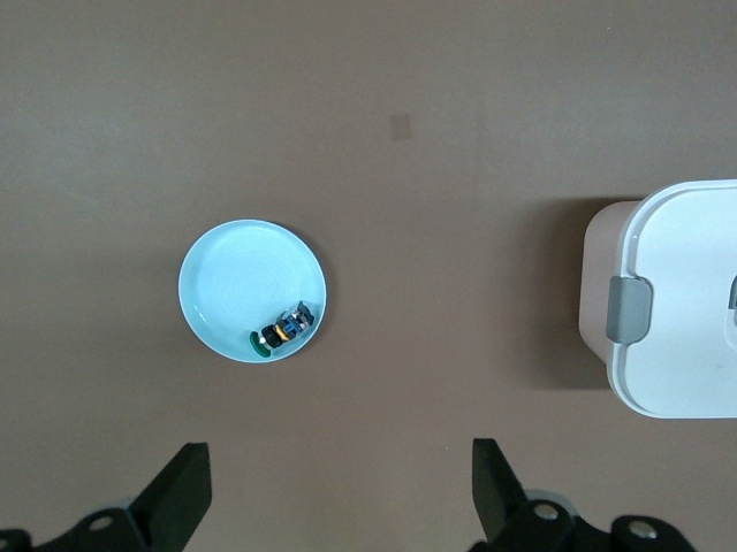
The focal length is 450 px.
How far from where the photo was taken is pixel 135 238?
55.7 centimetres

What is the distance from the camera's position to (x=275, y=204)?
0.548 meters

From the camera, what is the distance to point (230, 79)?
51.8 cm

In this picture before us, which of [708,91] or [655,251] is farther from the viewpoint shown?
[708,91]

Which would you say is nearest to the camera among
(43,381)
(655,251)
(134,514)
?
(134,514)

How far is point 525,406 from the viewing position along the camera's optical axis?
603 mm

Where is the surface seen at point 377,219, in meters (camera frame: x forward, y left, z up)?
(0.551, -0.006, 0.076)

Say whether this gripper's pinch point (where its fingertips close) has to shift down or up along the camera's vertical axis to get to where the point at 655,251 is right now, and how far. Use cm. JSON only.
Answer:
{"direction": "up", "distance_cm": 8.9}

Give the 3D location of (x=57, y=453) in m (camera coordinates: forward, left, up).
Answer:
(0.618, 0.440, -0.242)

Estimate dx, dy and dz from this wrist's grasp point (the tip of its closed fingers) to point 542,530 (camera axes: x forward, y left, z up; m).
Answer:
(-0.067, -0.048, 0.007)

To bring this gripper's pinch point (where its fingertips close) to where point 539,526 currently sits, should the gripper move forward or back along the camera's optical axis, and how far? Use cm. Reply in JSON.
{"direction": "back", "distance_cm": 6.6}

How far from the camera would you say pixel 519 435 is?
0.611 m

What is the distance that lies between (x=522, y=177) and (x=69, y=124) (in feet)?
1.797

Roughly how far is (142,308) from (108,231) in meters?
0.105

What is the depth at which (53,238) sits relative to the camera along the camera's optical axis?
1.824ft

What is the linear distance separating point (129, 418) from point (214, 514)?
7.30 inches

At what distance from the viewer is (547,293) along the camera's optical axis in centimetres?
57.0

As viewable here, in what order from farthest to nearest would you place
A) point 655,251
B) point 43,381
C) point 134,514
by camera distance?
point 43,381 > point 655,251 > point 134,514

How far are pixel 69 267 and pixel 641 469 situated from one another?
0.818 meters

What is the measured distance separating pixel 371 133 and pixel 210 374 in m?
0.375

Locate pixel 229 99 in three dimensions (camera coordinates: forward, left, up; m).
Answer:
(0.523, 0.168, 0.214)

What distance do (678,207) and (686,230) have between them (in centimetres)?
2.3

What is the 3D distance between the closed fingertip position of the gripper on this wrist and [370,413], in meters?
0.456

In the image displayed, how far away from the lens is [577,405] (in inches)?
23.72

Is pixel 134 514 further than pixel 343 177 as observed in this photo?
No

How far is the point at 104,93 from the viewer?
0.522m

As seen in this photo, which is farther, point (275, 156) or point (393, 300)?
point (393, 300)
